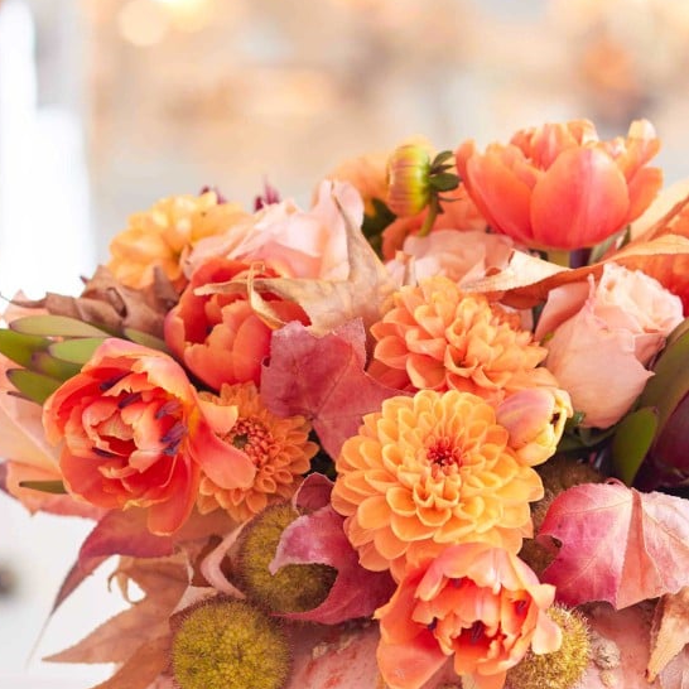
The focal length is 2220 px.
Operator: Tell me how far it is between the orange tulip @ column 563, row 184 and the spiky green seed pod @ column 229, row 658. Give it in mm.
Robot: Straight line: 215 mm.
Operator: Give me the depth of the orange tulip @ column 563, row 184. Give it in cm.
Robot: Depth: 83 cm.
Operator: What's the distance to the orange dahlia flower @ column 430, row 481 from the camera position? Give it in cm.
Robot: 75 cm, roughly.
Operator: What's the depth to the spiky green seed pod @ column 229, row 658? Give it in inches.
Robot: 32 in or so.
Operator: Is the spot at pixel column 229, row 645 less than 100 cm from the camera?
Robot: Yes
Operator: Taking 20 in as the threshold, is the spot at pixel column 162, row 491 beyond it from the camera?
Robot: Yes
